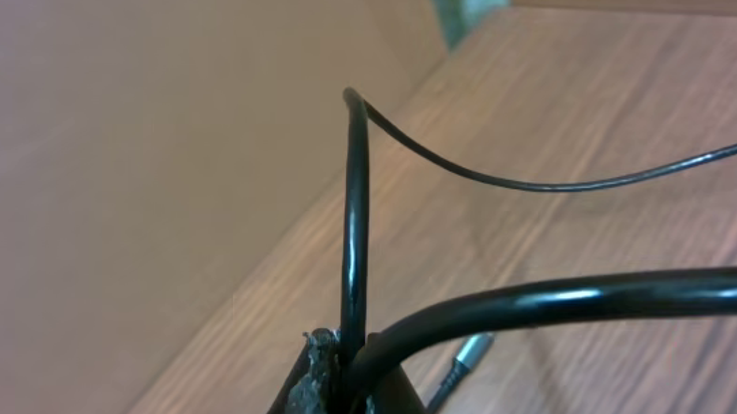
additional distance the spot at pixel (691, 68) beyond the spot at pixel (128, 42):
50 mm.
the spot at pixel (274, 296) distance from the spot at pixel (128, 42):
188 mm.
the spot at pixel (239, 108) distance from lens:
294 mm.
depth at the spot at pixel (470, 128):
340 mm.
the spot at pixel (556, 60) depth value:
344 mm.
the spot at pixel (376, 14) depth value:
344 mm.
